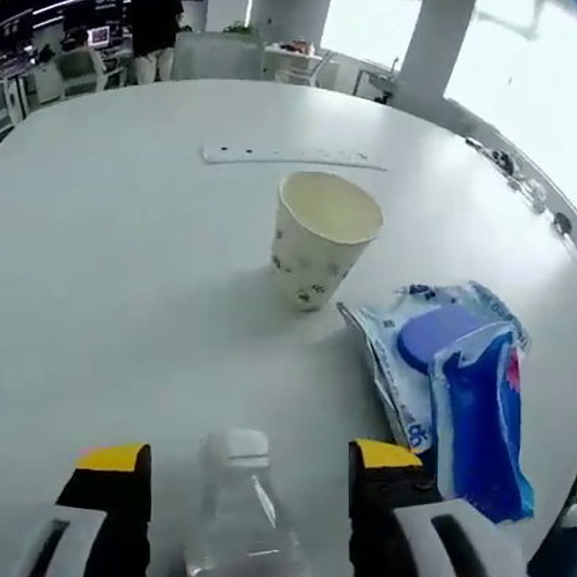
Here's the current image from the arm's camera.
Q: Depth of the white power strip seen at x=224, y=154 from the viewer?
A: 32.7 centimetres.
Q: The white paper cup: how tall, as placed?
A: It's 8.0 centimetres tall.
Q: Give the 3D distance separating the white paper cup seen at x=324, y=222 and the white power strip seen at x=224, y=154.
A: Somewhere around 22.3 centimetres.
